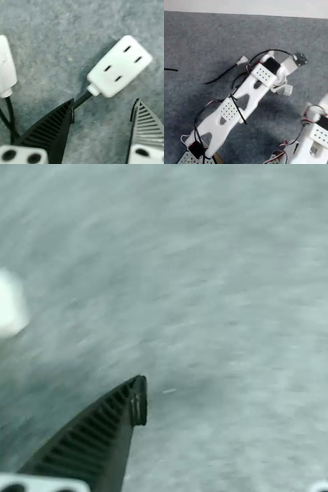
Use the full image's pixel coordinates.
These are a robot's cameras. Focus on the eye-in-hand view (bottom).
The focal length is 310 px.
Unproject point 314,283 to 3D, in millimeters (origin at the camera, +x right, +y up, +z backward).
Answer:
(86, 26, -175)

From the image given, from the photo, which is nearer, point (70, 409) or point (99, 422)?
point (99, 422)

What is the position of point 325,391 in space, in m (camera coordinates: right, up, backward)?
(0.091, -0.036, -0.172)

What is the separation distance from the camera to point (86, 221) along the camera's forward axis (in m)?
0.180

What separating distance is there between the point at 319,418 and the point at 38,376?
16.0 cm

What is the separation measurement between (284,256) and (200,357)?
0.247ft

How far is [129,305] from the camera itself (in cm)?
17.6

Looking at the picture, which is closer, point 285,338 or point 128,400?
point 128,400

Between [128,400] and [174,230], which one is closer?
[128,400]

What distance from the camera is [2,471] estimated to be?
0.175 m

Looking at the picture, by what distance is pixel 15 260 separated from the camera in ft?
0.589

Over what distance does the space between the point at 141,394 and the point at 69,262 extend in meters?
0.096

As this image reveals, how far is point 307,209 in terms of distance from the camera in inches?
6.93

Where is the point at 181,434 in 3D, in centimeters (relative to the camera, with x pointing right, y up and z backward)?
(1.0, -6.0, -17.3)

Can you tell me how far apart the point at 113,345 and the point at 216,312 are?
0.062 meters

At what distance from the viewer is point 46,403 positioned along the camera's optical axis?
0.175 m

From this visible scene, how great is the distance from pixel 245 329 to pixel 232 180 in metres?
0.087

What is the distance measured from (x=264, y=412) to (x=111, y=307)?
0.105 metres

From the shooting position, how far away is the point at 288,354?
17.4cm

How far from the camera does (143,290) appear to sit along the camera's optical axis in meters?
0.176

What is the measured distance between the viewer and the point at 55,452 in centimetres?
8.6
